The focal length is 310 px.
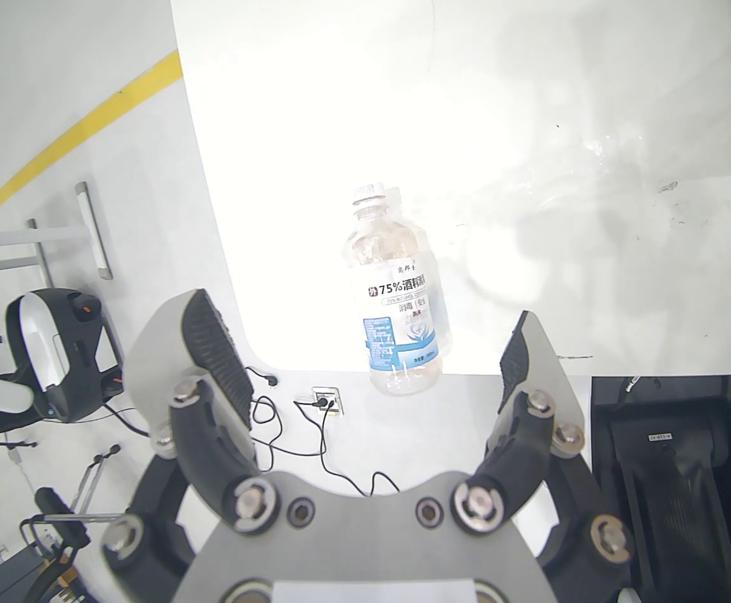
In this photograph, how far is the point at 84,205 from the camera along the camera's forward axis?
1440 mm

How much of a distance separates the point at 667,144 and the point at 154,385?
0.33 m

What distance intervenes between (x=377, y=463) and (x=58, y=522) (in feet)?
6.42

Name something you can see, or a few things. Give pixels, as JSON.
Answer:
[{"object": "clear bottle", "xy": [396, 298]}]

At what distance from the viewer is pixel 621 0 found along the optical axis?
181 mm

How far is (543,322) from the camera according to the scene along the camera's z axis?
0.26 metres

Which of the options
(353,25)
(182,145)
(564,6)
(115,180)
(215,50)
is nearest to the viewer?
(564,6)

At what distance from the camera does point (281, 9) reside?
0.27 metres

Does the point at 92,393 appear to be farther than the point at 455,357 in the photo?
Yes

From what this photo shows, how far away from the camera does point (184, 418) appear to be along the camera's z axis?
0.08m

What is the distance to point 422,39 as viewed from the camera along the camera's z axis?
0.24 m

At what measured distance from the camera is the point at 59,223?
5.255 ft

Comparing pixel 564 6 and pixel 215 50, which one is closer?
pixel 564 6

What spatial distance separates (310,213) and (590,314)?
0.27 metres

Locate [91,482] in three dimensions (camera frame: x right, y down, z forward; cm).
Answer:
(-196.9, 129.8, 204.6)

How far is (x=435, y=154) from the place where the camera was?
255mm

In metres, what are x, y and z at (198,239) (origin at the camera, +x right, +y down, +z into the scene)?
(-0.688, -0.257, 1.239)

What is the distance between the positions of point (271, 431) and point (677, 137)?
142.4cm
